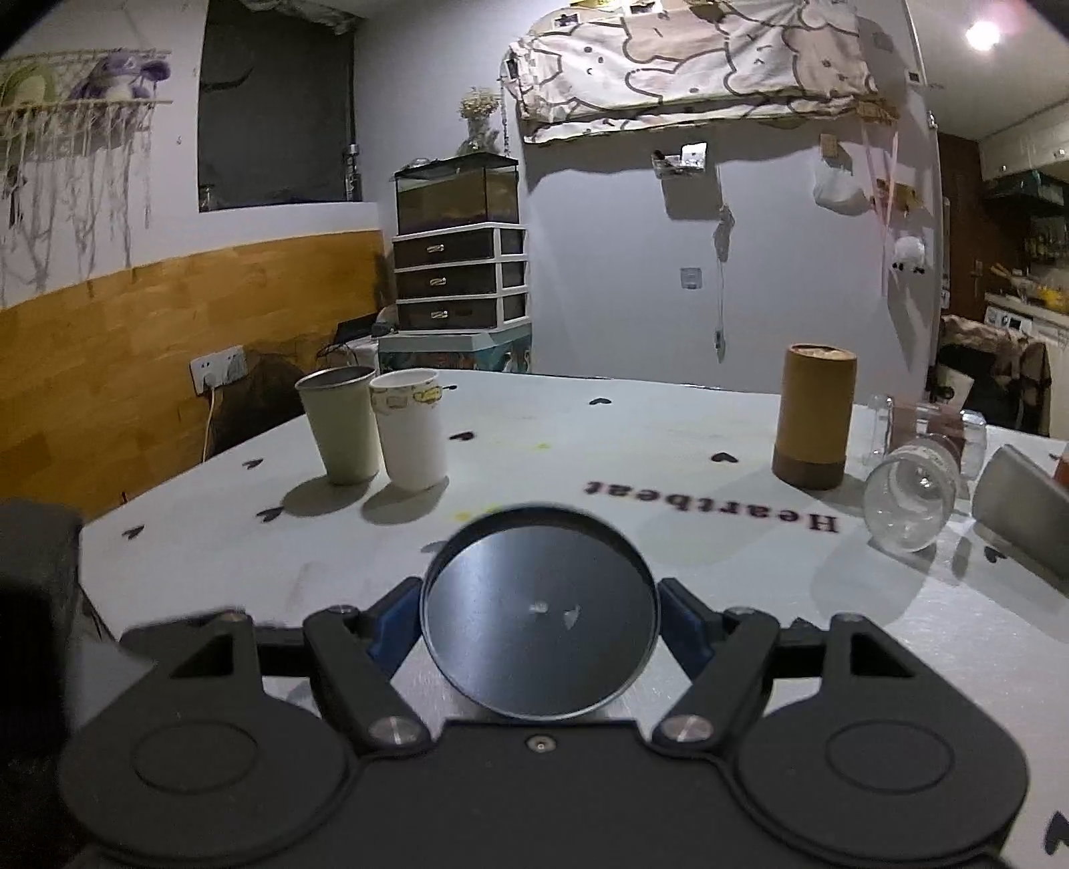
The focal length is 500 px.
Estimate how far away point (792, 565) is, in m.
0.31
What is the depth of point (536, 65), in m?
1.04
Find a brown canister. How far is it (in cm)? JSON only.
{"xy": [818, 375], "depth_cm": 36.8}
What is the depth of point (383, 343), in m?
1.30
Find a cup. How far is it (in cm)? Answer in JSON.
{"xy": [406, 400], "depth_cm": 40.0}
